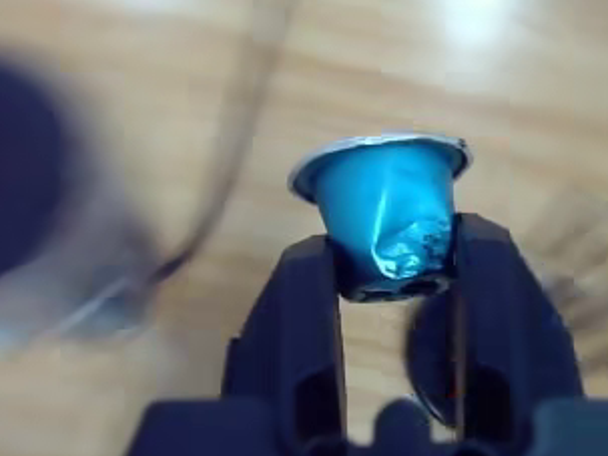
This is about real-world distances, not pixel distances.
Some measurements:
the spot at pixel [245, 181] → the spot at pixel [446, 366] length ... 18.7 cm
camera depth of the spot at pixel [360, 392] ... 37.7 cm
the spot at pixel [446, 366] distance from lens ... 37.5 cm
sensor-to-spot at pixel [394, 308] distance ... 39.7 cm
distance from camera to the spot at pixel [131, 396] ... 37.5 cm
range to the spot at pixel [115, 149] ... 43.4 cm
